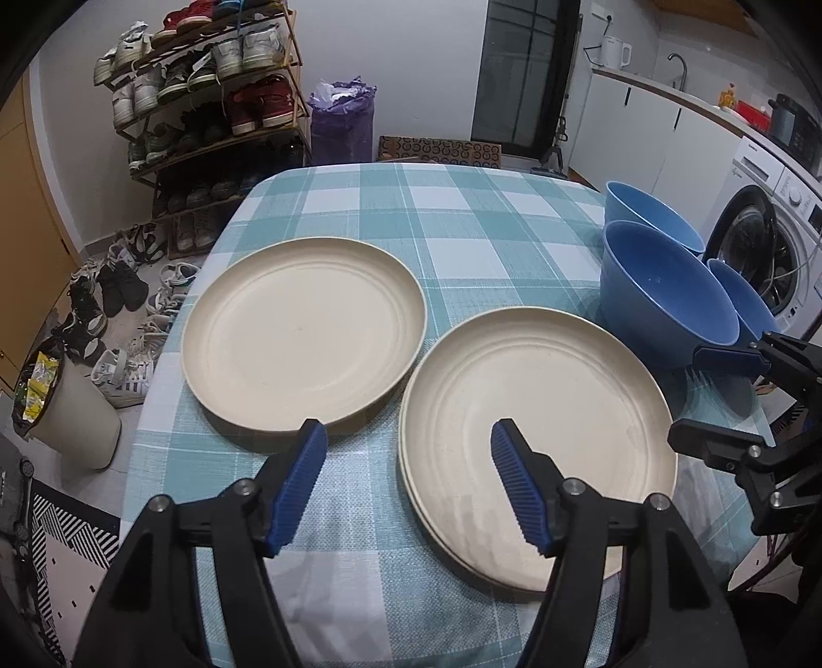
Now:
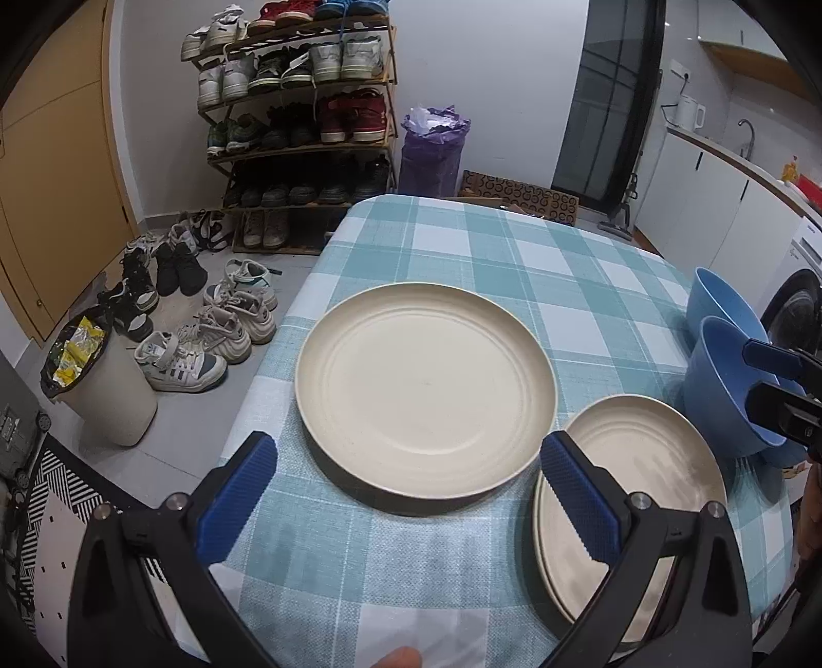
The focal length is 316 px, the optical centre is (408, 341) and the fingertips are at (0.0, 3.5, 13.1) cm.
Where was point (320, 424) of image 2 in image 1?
[206, 385]
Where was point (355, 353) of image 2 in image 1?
[236, 316]
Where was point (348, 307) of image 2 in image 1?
[229, 277]
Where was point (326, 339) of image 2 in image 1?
[211, 310]
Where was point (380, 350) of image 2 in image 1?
[259, 308]
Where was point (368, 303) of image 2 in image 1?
[247, 270]
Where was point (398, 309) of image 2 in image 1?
[276, 269]
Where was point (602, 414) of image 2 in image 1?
[489, 331]
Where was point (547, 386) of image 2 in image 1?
[419, 308]
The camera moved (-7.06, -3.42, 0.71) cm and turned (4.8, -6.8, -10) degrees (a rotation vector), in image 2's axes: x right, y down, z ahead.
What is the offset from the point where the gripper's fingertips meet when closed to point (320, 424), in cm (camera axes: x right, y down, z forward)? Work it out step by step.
Same point in image 1: (206, 385)
Lens distortion: too large to triangulate
Depth by eye ≈ 20.1 cm
Right of the camera ≈ -6.0 cm
Down from the camera ≈ 5.6 cm
Offset = (right, down, depth) − fingertips = (-6.0, 5.6, 20.1) − (0.0, 3.5, 13.1) = (-6.0, 2.1, 7.0) cm
Would the fingertips close on that exact spot? no
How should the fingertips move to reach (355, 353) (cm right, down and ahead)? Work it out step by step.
Same point in image 1: (236, 316)
Lens distortion: too large to triangulate
Depth by eye ≈ 25.5 cm
Right of the camera = (x − centre x) × depth / focal length = (355 − 408) × 25.5 / 316 = -4.3 cm
Down from the camera = (y − centre y) × depth / focal length = (353 − 341) × 25.5 / 316 = 1.0 cm
Offset = (right, down, depth) − fingertips = (-4.3, 1.0, 25.5) − (0.0, 3.5, 13.1) = (-4.3, -2.5, 12.4) cm
Would the fingertips close on that exact spot? no
